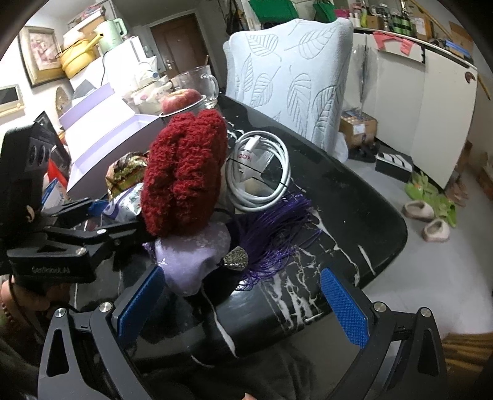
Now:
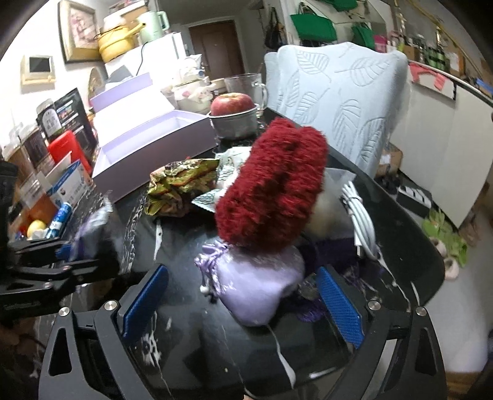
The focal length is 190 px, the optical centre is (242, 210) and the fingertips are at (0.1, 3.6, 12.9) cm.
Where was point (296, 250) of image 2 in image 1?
[223, 227]
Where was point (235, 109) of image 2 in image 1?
[181, 105]
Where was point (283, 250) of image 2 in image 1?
[206, 228]
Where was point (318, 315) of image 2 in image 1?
[252, 283]
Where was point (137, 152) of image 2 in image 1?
[103, 159]
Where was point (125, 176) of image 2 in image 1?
[94, 184]
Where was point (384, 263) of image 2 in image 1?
[323, 228]
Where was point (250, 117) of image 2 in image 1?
[198, 109]
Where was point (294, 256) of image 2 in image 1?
[219, 232]
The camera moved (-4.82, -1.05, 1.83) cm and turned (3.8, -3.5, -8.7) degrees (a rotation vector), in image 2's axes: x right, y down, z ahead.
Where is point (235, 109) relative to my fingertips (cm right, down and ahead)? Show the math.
Same point in image 1: (181, 105)
Lens distortion: too large to triangulate
Depth by eye ≈ 27.9 cm
Right of the camera ≈ -1.2 cm
Down from the camera ≈ -16.5 cm
From the fingertips = (right, down, depth) - fingertips = (-1.2, -16.5, 27.9) - (0.1, 3.6, 12.9) = (-1.3, -20.1, 15.0) cm
Is that point where the fingertips would close? no
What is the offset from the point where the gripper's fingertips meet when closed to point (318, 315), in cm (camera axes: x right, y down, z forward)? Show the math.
Same point in image 1: (252, 283)
Lens distortion: too large to triangulate
Depth by eye ≈ 11.2 cm
Right of the camera ≈ 5.4 cm
Down from the camera ≈ 7.5 cm
From the fingertips = (right, down, depth) - fingertips = (5.4, 7.5, 11.2) - (0.1, 3.6, 12.9) = (5.3, 3.9, -1.7) cm
Is that point where the fingertips would close? no
